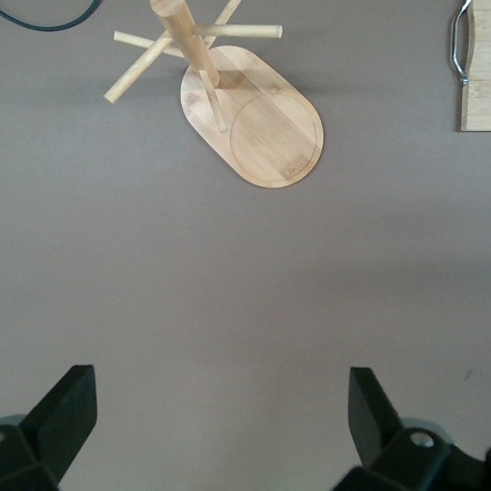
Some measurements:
Q1. How far forward, along the gripper's axis, is the thick central post at (168, 1) from the tips of the jaws?
A1. 164 mm

Q2. L/R offset to the thick central post at (168, 1) from the tips?
A2. 48 mm to the left

Q3. Measure how far the thick central post at (168, 1) sits above or below the gripper's centerline in the wrist view.
A3. 213 mm up

